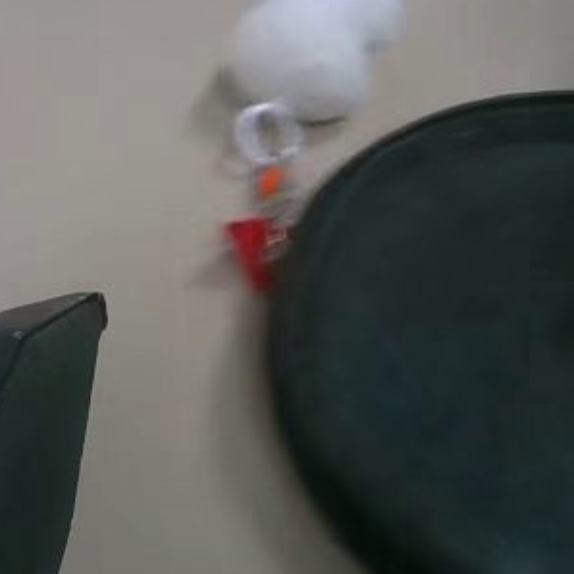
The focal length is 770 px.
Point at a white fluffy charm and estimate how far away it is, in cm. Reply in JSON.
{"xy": [307, 43], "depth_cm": 26.7}
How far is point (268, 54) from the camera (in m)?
0.272
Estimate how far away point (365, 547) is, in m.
0.162
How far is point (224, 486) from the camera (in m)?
0.178
